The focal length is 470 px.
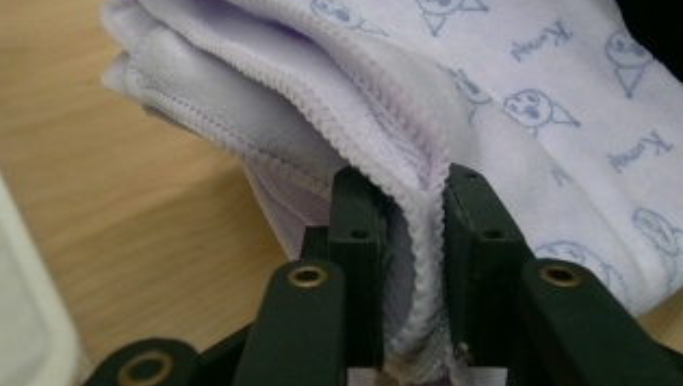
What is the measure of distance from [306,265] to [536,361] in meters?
0.04

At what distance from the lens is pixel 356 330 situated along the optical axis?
8.0 centimetres

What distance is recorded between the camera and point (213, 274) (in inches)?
8.74

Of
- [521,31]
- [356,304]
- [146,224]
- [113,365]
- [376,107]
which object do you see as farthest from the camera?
[146,224]

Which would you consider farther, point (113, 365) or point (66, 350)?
point (66, 350)

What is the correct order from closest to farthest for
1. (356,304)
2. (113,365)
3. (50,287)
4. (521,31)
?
(113,365) → (356,304) → (50,287) → (521,31)

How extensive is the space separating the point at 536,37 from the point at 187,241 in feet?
0.59

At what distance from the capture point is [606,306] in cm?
6.3

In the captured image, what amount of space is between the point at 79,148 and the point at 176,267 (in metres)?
0.10

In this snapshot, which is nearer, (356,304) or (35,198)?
(356,304)

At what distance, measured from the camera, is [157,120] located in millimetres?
277

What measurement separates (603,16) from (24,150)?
290mm

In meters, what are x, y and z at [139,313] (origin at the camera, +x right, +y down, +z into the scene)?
(-0.087, 0.052, 0.208)

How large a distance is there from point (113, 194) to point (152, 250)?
0.138 feet

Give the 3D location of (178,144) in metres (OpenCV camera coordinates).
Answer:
(-0.092, -0.028, 0.268)

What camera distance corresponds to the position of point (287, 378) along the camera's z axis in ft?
0.17

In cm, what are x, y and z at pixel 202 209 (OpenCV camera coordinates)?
(-7.1, 0.8, 24.3)

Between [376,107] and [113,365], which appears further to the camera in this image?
[376,107]

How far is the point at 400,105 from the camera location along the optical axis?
0.10m

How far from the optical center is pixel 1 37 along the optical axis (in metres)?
0.31

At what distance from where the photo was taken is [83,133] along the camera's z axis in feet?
0.88

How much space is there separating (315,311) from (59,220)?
0.704ft

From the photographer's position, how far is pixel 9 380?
184mm
